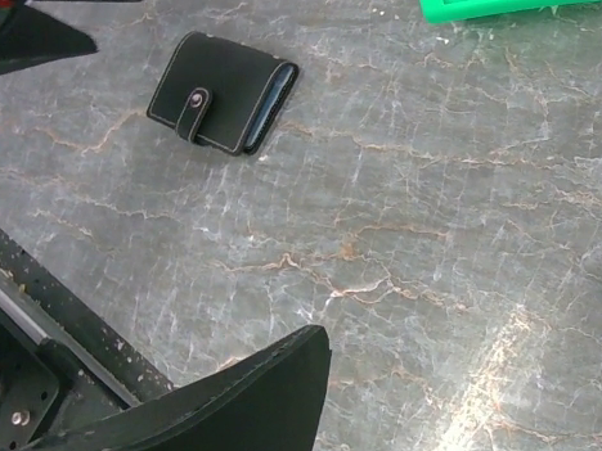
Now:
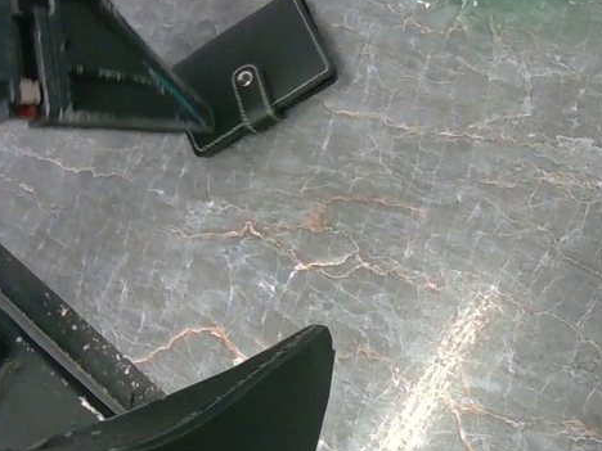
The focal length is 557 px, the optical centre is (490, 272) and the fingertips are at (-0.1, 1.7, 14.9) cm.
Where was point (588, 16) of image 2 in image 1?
[599, 41]
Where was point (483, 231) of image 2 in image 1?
[507, 252]
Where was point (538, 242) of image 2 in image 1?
[561, 260]
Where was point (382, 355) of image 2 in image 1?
[415, 375]
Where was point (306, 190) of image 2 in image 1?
[339, 221]
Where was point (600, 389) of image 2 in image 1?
out of view
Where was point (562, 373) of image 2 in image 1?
[590, 386]
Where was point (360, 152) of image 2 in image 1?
[388, 182]
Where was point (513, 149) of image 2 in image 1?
[533, 172]
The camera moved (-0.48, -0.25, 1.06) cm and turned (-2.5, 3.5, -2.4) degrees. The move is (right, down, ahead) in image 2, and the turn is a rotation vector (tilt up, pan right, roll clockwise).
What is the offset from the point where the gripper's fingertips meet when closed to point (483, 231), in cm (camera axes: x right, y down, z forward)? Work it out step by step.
Match in image 1: (507, 252)
Lens distortion: small
With the camera's turn undone = (507, 252) rotated by (2.5, -3.5, 2.4) degrees = (474, 228)
Parallax in x = 474 - 483 = -9 px, too small to triangulate
Depth ≈ 30.2 cm
Right of the camera = (x - centre x) · depth / focal length = (483 - 490) · 30.2 / 557 = -0.4 cm
Down from the camera = (y - centre y) · depth / focal length = (231 - 272) · 30.2 / 557 = -2.2 cm
Offset = (right, down, depth) - fingertips = (-0.4, -2.2, 30.2) - (-0.1, 1.7, 14.9) = (-0.3, -3.9, 15.3) cm
Would the fingertips close on that exact spot? no
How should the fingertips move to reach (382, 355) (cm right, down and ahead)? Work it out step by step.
Match in image 1: (415, 375)
Lens distortion: small
With the camera's turn undone = (415, 375) rotated by (2.5, -3.5, 2.4) degrees = (377, 347)
Parallax in y = 347 - 355 = -8 px, too small to triangulate
Depth ≈ 30.1 cm
Right of the camera = (x - centre x) · depth / focal length = (382 - 490) · 30.1 / 557 = -5.8 cm
Down from the camera = (y - centre y) · depth / focal length = (355 - 272) · 30.1 / 557 = 4.5 cm
Offset = (right, down, depth) - fingertips = (-5.8, 4.5, 30.1) - (-0.1, 1.7, 14.9) = (-5.7, 2.8, 15.2) cm
Would the fingertips close on that exact spot? no
